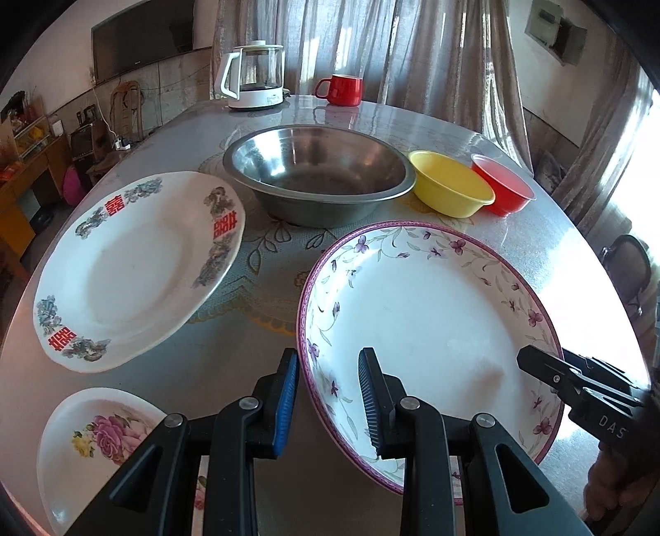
the red mug near <342, 91> camera distance: 50 cm
range to the large purple-rimmed flowered plate near <433, 313>: 17 cm
the red bowl near <503, 190> camera depth: 25 cm
the surface at <145, 251> or the steel bowl near <318, 173> nearer camera: the surface at <145, 251>
the surface at <363, 433> distance from lens: 11 cm
camera-to-surface at <249, 77> distance: 121 cm
